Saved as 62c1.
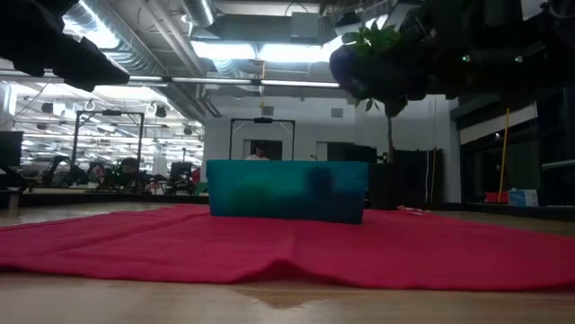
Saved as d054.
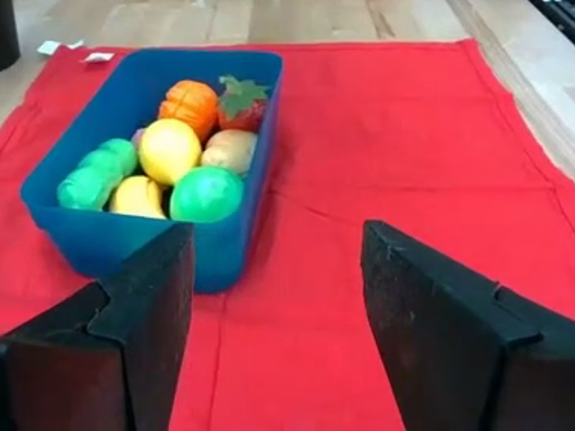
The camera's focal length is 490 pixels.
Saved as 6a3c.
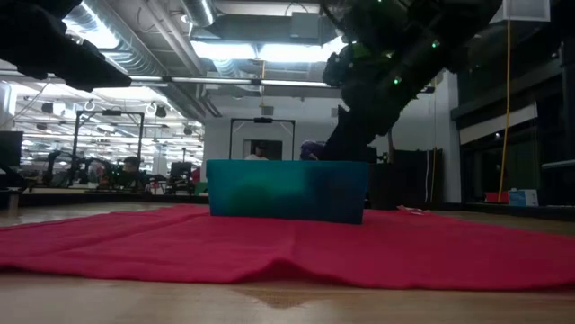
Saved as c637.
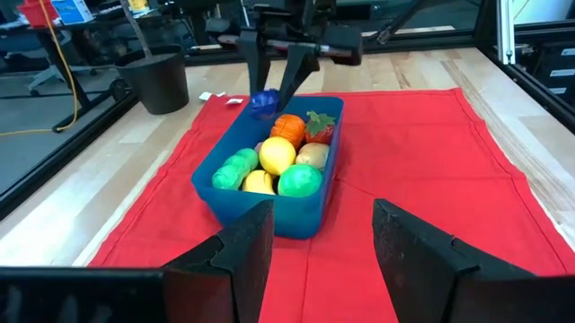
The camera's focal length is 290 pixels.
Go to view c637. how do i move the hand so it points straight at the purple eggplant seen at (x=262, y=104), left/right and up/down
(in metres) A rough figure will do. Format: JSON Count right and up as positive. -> {"right_m": -0.04, "up_m": 0.01}
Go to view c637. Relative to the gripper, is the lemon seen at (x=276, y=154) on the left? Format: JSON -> {"result": true}
